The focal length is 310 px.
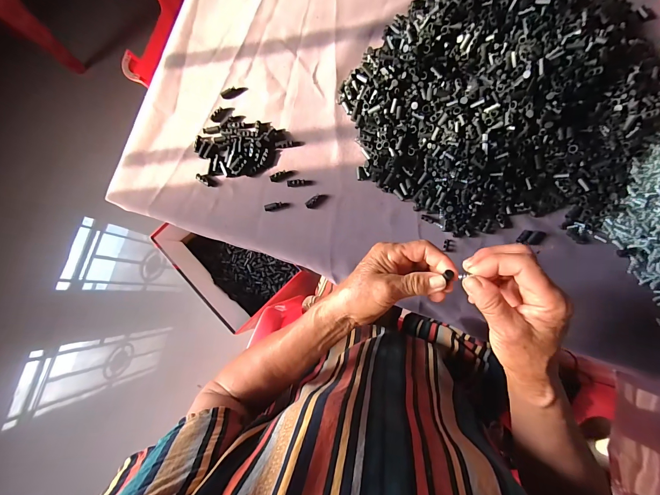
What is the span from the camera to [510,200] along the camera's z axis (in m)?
0.395

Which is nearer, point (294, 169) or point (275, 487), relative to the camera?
point (275, 487)

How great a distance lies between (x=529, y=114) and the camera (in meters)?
0.380

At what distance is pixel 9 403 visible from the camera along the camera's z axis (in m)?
1.923

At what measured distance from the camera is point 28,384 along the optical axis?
2.023 metres

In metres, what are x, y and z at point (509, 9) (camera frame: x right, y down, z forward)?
(0.227, -0.300, 0.389)

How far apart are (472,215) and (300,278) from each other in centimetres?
46.3

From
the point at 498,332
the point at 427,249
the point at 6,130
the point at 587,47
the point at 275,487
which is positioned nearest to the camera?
the point at 275,487

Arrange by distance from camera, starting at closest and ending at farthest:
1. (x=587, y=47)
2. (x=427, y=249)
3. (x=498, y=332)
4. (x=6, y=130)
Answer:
1. (x=498, y=332)
2. (x=427, y=249)
3. (x=587, y=47)
4. (x=6, y=130)

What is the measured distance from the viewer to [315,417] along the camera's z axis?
0.257 meters

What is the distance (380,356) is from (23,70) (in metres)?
1.687

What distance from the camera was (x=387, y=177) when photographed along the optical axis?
41.2 cm

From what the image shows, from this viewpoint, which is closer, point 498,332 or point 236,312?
point 498,332

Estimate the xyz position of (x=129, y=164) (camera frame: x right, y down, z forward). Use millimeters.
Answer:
(-299, -123, 459)

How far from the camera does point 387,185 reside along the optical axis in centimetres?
41.4

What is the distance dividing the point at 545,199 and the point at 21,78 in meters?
1.804

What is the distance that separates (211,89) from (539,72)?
0.444m

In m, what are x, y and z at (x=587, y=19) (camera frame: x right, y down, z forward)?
(0.310, -0.275, 0.371)

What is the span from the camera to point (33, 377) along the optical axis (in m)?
2.061

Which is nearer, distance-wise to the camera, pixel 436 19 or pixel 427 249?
pixel 427 249

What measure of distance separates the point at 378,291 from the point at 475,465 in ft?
0.528

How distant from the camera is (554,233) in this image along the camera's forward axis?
0.393 metres

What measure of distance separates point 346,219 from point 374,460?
0.275 metres
